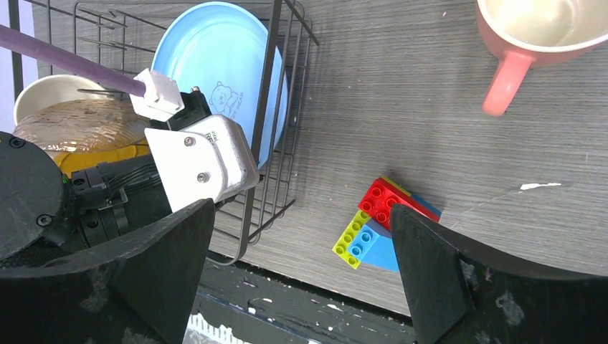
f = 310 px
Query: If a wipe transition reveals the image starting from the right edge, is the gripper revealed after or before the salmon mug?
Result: After.
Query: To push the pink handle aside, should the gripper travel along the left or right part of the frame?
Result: Right.
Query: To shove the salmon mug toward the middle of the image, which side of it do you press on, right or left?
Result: Right.
